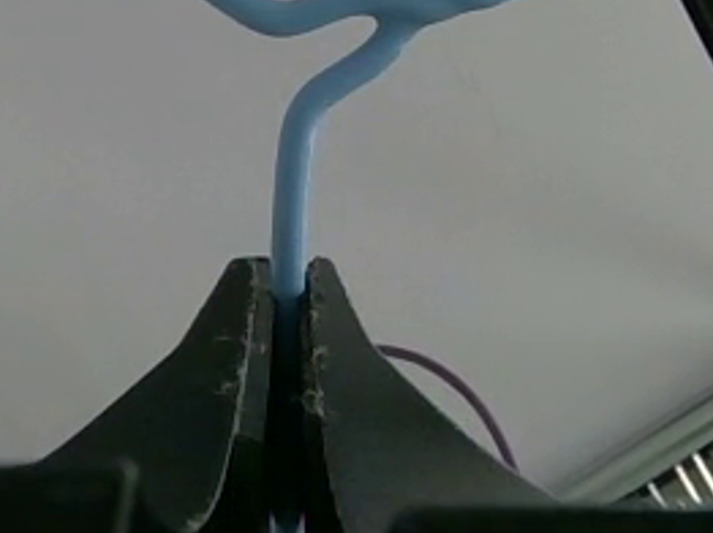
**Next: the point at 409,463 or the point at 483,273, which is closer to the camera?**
the point at 409,463

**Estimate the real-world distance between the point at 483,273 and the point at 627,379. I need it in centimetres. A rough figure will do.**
18 centimeters

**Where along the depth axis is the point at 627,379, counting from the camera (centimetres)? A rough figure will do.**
104 centimeters

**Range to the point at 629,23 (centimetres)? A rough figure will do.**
93 centimeters

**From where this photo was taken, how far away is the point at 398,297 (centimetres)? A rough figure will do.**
97 centimeters

